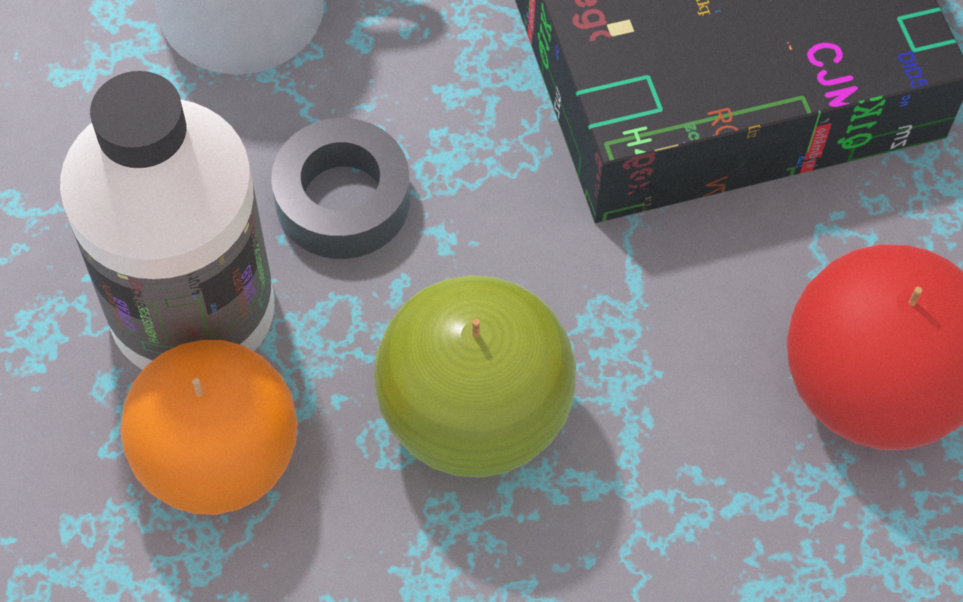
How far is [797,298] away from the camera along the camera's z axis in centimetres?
73.4

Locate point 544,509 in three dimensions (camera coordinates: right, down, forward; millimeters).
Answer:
(24, 78, 692)

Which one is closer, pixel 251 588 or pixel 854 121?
pixel 251 588

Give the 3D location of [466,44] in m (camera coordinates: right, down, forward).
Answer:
(-0.006, -0.110, 0.789)

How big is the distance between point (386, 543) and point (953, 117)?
0.957 ft

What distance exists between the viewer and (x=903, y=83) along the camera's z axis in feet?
2.383

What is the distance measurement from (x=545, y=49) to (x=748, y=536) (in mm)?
218

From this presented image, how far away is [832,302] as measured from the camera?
66.4 centimetres

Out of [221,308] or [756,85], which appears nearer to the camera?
[221,308]

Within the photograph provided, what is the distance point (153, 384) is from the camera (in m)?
0.654

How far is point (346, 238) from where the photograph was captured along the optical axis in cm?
72.6

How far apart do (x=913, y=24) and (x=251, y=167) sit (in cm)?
27.6

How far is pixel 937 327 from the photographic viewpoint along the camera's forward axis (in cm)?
65.1

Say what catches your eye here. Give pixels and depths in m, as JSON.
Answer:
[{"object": "bottle", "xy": [167, 220], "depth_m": 0.622}]

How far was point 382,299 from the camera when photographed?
732 millimetres

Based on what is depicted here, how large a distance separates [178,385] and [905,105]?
0.309 m

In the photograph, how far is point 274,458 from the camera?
658 mm
